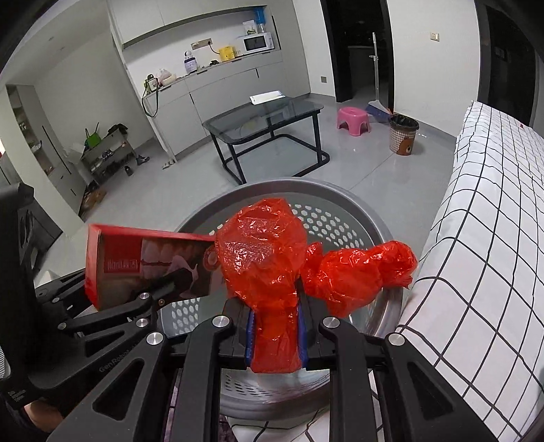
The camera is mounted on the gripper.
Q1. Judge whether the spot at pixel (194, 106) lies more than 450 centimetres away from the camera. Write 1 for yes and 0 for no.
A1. 0

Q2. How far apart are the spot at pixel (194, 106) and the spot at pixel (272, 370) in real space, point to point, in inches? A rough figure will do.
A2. Approximately 92 inches.

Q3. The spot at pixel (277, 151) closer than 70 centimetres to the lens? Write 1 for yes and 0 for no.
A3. 0

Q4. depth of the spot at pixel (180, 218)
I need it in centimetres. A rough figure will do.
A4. The depth is 144 centimetres.

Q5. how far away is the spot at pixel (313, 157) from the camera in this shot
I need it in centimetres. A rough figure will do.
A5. I'd say 155 centimetres.

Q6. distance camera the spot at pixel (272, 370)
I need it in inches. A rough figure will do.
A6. Approximately 3 inches.

